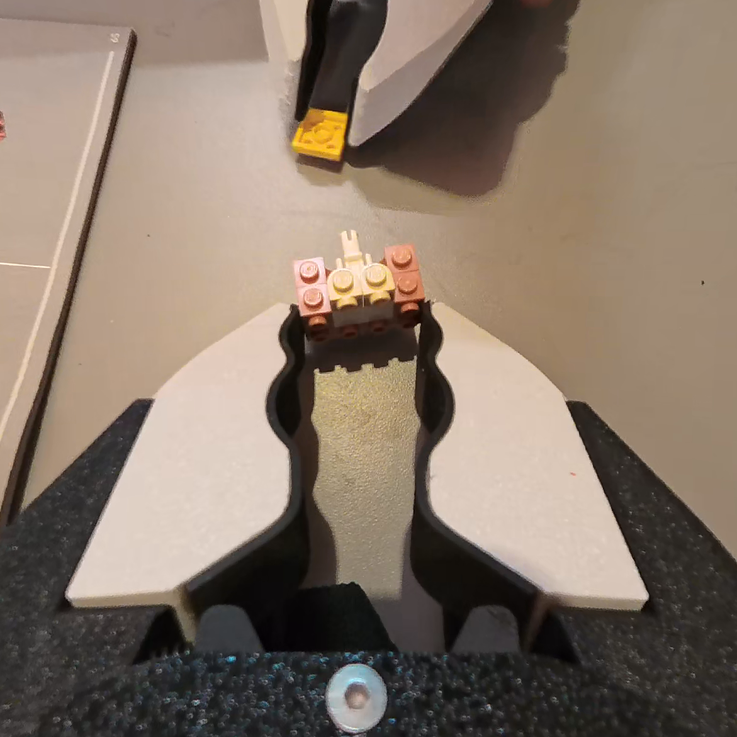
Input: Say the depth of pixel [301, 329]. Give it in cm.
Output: 12.5 cm
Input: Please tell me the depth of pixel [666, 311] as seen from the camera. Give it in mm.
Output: 159 mm
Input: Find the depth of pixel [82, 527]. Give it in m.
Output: 0.070 m
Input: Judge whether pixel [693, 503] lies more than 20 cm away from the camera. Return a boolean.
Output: False
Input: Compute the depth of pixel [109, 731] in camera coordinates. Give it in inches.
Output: 1.9 in
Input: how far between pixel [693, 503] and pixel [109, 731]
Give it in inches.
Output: 6.0 in
